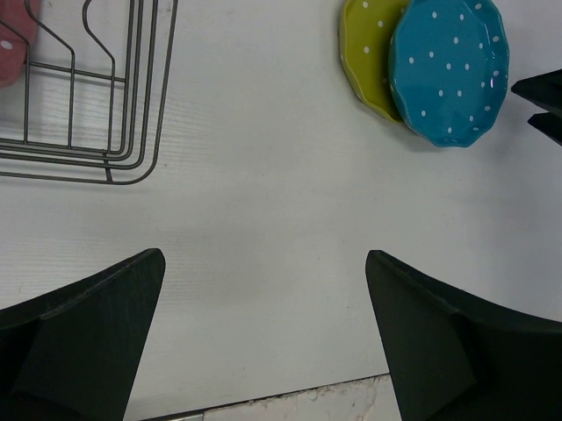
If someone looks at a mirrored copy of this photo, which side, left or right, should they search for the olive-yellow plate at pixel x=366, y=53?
left
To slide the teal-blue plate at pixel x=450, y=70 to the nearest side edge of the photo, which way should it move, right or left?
right
